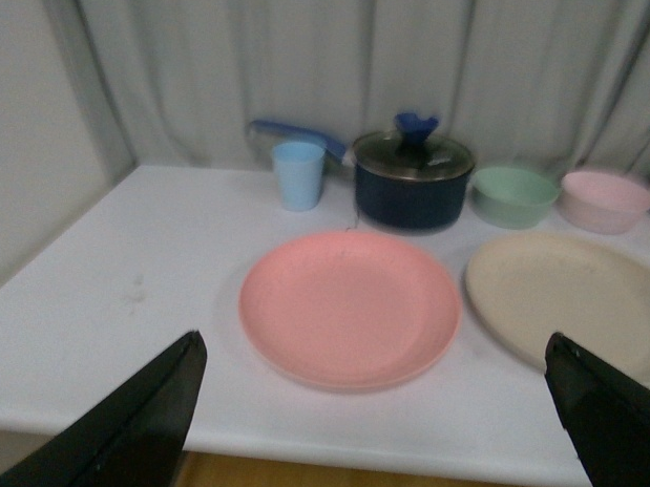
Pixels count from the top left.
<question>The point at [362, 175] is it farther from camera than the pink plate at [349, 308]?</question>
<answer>Yes</answer>
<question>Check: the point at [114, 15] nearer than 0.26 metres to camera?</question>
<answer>No</answer>
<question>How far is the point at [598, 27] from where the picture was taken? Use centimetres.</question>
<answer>53.5</answer>
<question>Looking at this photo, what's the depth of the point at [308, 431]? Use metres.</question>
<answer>0.341</answer>
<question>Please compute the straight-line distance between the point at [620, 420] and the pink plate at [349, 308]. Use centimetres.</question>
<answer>38.5</answer>
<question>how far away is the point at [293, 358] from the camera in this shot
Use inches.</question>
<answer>15.6</answer>
